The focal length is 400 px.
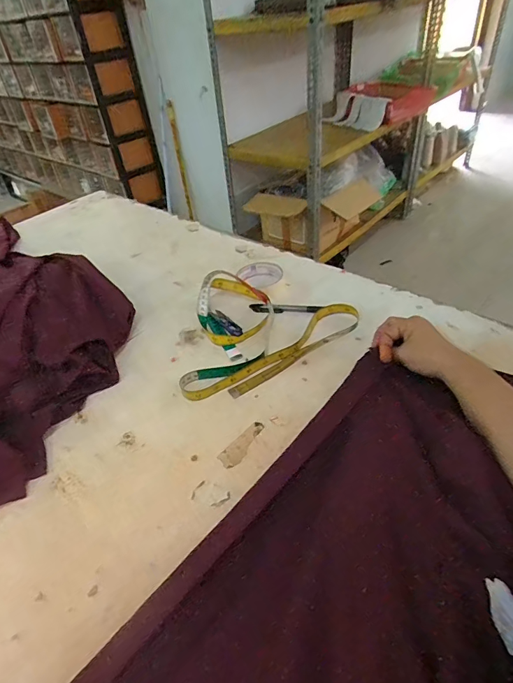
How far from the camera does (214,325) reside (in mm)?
636

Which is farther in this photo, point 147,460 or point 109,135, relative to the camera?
point 109,135

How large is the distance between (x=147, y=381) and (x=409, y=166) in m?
2.303

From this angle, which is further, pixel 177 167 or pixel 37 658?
pixel 177 167

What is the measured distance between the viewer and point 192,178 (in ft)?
6.780

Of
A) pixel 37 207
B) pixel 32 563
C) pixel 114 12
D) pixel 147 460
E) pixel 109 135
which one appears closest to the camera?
pixel 32 563

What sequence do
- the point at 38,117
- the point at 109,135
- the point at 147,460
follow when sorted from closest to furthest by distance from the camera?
1. the point at 147,460
2. the point at 109,135
3. the point at 38,117

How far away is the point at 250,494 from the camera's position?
1.371 feet

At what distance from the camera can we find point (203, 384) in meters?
0.527

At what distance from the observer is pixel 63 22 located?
1712 millimetres

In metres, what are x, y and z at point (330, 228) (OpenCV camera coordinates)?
(0.325, -0.496, 1.760)

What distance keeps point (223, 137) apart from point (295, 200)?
16.89 inches

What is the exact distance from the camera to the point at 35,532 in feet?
1.346

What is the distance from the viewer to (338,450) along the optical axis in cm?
41.6

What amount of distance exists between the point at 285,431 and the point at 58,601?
0.887ft

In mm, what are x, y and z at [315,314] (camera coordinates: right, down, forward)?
(90, -41, 617)

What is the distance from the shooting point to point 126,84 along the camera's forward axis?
6.211ft

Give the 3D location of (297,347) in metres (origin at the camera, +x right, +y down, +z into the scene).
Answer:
(0.058, 0.008, 0.571)

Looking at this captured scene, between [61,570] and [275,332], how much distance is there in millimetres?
378

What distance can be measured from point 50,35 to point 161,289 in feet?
5.935

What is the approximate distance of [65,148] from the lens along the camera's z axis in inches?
88.55

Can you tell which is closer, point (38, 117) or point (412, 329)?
point (412, 329)

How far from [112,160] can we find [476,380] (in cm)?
212.3
